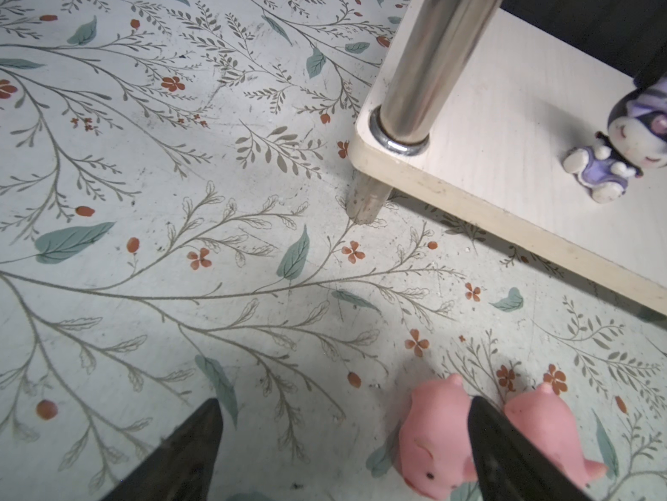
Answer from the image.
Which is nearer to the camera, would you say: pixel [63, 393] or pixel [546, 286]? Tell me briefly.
Between pixel [63, 393] and pixel [546, 286], the one that comes first in depth is pixel [63, 393].

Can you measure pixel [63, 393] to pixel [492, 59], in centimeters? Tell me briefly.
Between pixel [63, 393] and pixel [492, 59], the distance is 28.6 centimetres.

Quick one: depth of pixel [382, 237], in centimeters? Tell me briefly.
Along the camera's viewing axis, pixel [382, 237] is 18.8 centimetres out.

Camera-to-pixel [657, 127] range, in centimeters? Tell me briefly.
Pixel [657, 127] has a depth from the camera of 11.9 centimetres.

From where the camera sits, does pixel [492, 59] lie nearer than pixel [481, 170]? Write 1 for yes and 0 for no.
0

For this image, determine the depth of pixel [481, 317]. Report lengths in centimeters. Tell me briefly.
Pixel [481, 317] appears at a camera distance of 17.9 centimetres.

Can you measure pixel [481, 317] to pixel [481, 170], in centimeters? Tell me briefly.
Going straight from pixel [481, 317] to pixel [481, 170] covers 8.9 centimetres.

